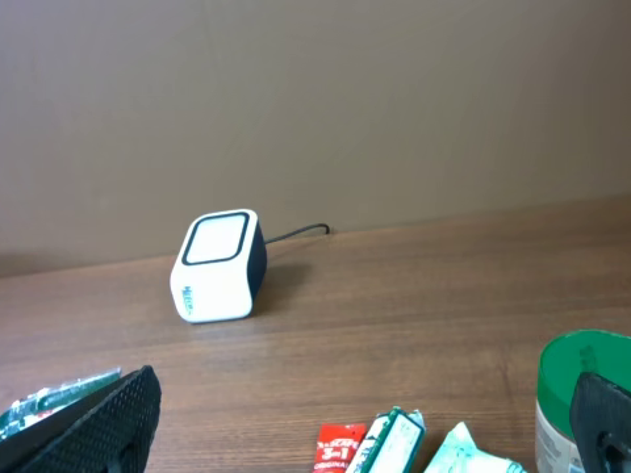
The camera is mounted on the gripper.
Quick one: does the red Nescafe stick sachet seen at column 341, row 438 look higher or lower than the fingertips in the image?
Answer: Lower.
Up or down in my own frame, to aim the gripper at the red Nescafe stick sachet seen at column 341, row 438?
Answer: Down.
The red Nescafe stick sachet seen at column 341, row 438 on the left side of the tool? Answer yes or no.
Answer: Yes.
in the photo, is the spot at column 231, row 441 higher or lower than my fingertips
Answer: Lower.
